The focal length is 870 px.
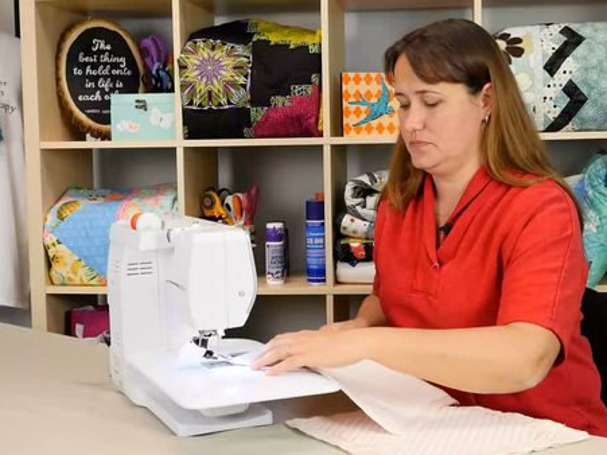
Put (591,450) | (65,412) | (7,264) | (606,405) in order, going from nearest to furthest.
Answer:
(591,450) → (65,412) → (606,405) → (7,264)

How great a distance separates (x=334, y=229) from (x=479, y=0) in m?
0.82

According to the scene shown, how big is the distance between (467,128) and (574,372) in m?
0.50

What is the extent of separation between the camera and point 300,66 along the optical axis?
2633 mm

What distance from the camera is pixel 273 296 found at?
10.4 feet

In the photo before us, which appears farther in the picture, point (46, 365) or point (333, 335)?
point (46, 365)

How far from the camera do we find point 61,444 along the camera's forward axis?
130cm

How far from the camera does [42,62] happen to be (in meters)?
2.86

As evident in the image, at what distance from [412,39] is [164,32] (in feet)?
5.46

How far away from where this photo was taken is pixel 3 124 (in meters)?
3.01

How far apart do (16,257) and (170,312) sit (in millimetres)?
1660

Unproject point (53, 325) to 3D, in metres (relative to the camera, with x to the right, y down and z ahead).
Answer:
(-0.84, 0.33, 2.95)

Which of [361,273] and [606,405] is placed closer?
[606,405]

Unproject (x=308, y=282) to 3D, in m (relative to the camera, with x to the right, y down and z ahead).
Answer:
(0.02, 0.17, 2.74)

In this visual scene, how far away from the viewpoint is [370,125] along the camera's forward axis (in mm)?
2668

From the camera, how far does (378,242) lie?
73.5 inches

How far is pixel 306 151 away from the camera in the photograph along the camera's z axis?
3.09m

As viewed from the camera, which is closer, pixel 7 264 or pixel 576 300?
pixel 576 300

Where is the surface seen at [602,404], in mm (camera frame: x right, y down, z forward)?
(571, 339, 1638)

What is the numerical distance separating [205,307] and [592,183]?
1578 millimetres

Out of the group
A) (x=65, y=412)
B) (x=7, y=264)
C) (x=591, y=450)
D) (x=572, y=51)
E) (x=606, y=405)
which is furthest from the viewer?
(x=7, y=264)

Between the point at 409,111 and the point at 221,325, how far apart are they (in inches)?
22.4

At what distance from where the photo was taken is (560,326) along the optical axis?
1413 millimetres
